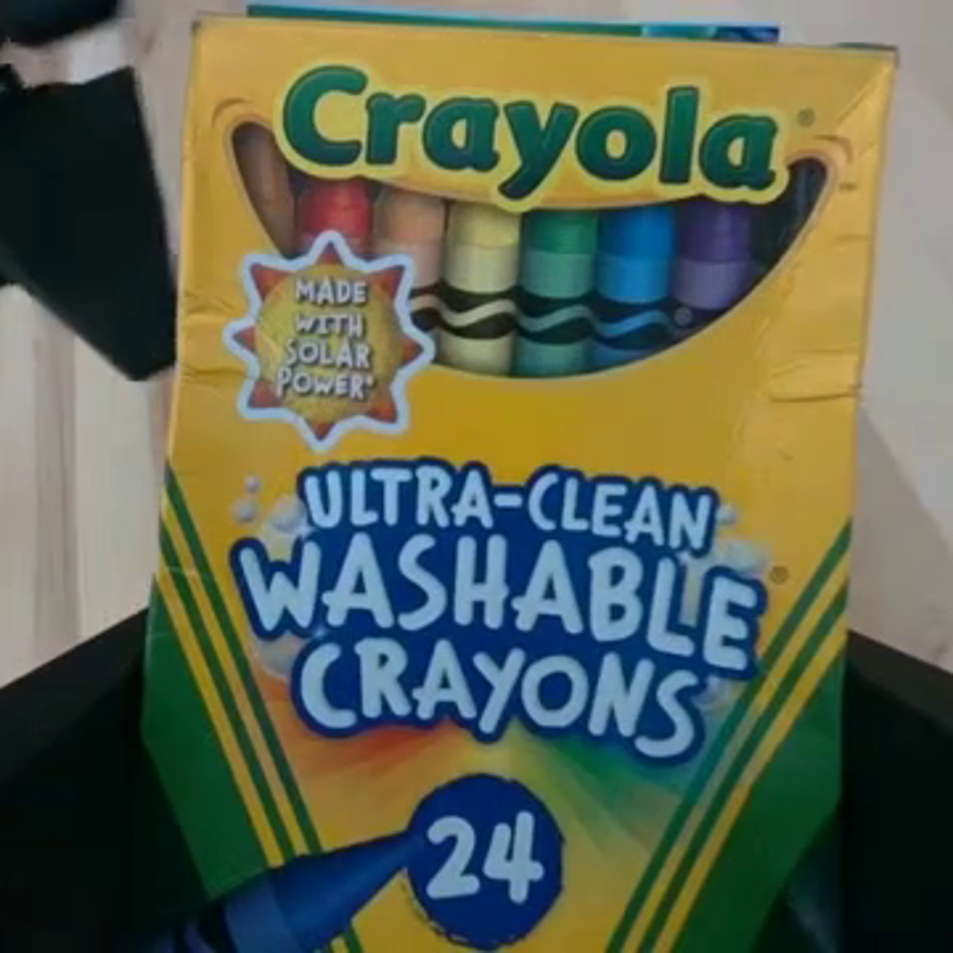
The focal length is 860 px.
measured fingertip distance to the yellow-green crayon box at (491, 718)	2.9 centimeters
